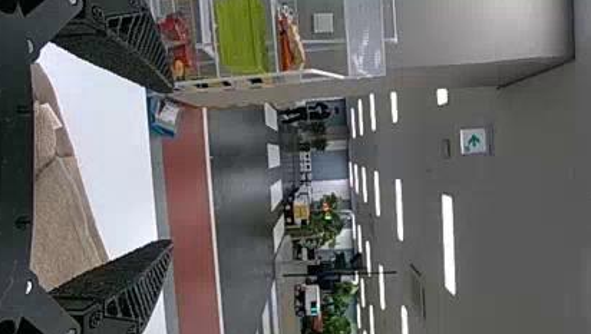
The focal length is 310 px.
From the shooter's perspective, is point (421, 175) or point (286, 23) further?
point (421, 175)

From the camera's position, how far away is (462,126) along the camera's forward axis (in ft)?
11.44

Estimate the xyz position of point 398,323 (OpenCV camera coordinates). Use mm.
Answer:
(2284, 3492, 6896)

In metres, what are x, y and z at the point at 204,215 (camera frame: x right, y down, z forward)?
(-0.849, 0.455, 2.887)

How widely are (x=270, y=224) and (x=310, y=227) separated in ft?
8.20

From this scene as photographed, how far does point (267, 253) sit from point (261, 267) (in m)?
0.60

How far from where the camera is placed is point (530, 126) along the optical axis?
2.38 metres

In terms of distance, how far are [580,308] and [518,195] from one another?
87.9cm

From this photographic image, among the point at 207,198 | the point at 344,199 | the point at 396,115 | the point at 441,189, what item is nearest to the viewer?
the point at 207,198

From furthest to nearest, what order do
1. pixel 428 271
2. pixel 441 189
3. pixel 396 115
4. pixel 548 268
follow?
1. pixel 396 115
2. pixel 428 271
3. pixel 441 189
4. pixel 548 268

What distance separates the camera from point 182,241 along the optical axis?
2.40 metres

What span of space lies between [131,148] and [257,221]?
4.89 meters

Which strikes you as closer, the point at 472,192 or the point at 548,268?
the point at 548,268

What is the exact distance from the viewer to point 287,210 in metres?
8.99

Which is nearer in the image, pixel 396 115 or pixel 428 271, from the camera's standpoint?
pixel 428 271

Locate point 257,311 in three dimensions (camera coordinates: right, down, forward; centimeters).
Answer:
(-58.7, 223.4, 476.5)

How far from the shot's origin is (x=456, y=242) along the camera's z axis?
3.80 metres

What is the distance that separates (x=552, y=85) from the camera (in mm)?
2118

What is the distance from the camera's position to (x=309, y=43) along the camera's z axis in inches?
77.52

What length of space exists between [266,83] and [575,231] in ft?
7.43

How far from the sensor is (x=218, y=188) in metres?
3.36

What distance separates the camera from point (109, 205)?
0.40m

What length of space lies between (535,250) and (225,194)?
2955 millimetres
